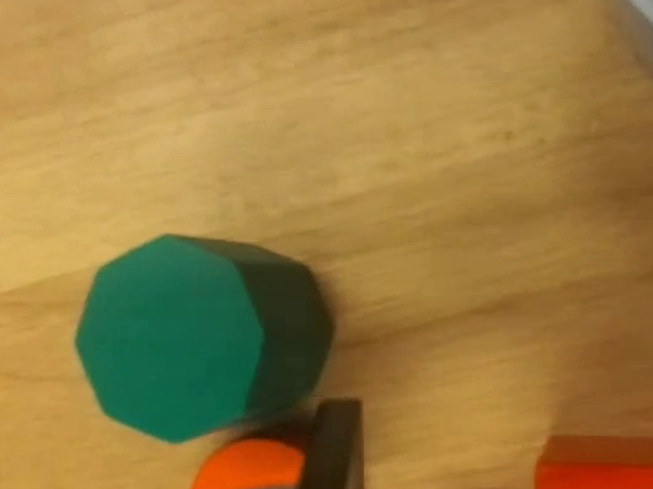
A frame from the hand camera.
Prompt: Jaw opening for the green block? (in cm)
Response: 5.0

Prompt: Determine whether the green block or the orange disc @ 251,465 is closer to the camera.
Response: green block

